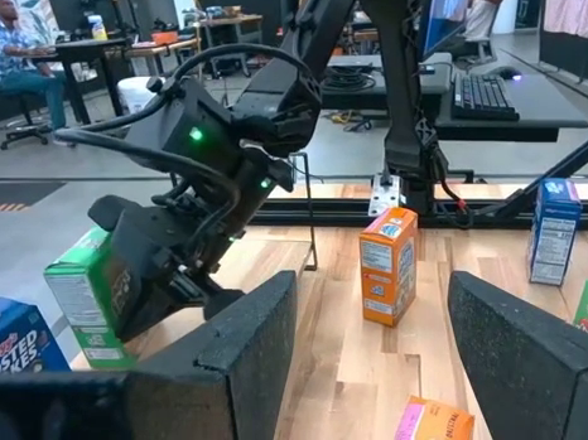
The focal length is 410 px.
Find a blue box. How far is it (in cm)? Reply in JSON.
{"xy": [0, 341], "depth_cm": 28.1}
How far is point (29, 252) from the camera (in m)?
2.372
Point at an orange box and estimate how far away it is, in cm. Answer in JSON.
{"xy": [388, 237], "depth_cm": 43.7}
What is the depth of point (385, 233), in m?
0.443
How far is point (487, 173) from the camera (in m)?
2.909
